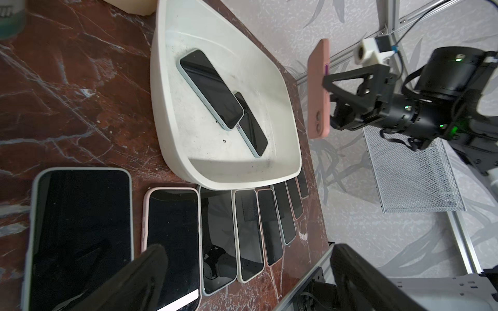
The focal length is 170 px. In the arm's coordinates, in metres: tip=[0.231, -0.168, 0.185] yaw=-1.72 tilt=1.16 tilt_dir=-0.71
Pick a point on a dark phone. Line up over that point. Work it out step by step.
Dark phone: at (173, 205)
Spot straight below the gripper: (130, 246)
Gap right in the image ≈ 0.040 m
Gap up in the image ≈ 0.046 m
Image right, in the arm's axes = (cos(yaw), sin(yaw)) = (cos(-1.72), sin(-1.72)) = (-0.149, -0.989)
Image up, in the arm's axes = (-sin(yaw), cos(yaw)) = (0.989, -0.149)
Move = gap right · image right + gap up · image up = 0.040 · (-0.149, -0.989) + 0.046 · (0.989, -0.149) = (0.040, -0.046) m
Goal = tip + move = (0.231, -0.168) + (0.040, -0.046) = (0.271, -0.214) m
Distance to move = √(0.040² + (-0.046)²) = 0.061 m
Lined up before the move (within 0.02 m)? 0.061 ≥ 0.02, so no
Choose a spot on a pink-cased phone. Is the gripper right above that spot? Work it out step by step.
Pink-cased phone: at (319, 96)
Spot straight below the gripper: (130, 246)
Gap right in the image ≈ 0.162 m
Gap up in the image ≈ 0.204 m
Image right, in the arm's axes = (cos(yaw), sin(yaw)) = (cos(-1.72), sin(-1.72)) = (-0.149, -0.989)
Image up, in the arm's axes = (-sin(yaw), cos(yaw)) = (0.989, -0.149)
Move = gap right · image right + gap up · image up = 0.162 · (-0.149, -0.989) + 0.204 · (0.989, -0.149) = (0.178, -0.191) m
Goal = tip + move = (0.231, -0.168) + (0.178, -0.191) = (0.409, -0.359) m
Distance to move = √(0.178² + (-0.191)²) = 0.261 m
Lined up (within 0.02 m)? 0.261 ≥ 0.02, so no
